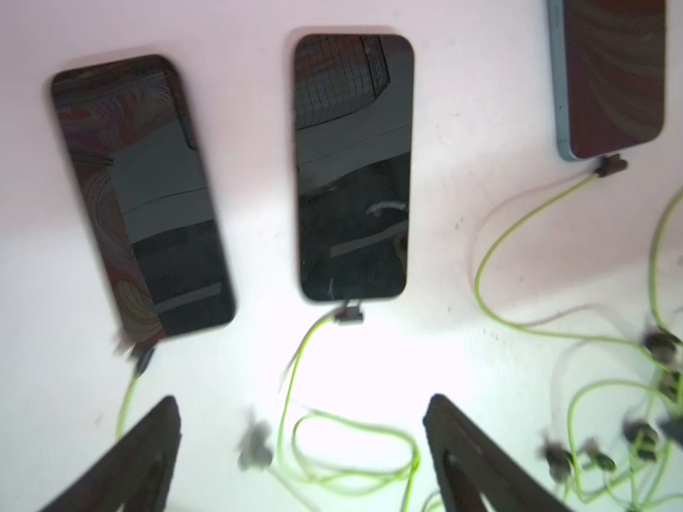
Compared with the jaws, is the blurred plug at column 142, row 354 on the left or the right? left
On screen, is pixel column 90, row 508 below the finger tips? Yes
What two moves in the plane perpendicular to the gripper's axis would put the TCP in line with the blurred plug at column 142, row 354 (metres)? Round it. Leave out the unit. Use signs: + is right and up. (-0.10, -0.05)
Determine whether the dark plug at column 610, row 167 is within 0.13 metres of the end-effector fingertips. No
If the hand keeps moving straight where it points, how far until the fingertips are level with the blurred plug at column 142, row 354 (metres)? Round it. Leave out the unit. 0.07
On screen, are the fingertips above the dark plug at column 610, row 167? No
